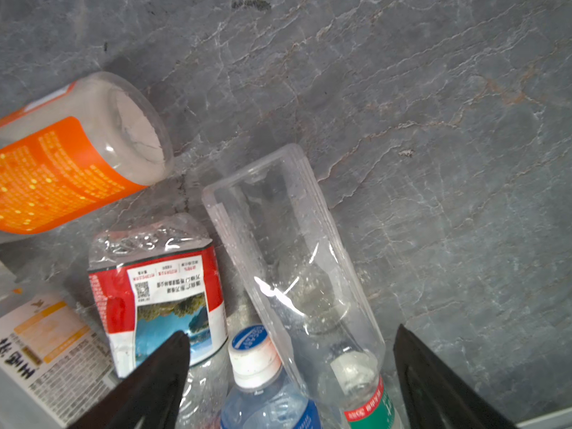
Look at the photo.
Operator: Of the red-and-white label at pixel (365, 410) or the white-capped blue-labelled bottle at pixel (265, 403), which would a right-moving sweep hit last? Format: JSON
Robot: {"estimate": "the red-and-white label"}
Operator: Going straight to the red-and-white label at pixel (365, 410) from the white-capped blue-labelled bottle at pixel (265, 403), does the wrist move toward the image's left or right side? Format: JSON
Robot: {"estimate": "right"}
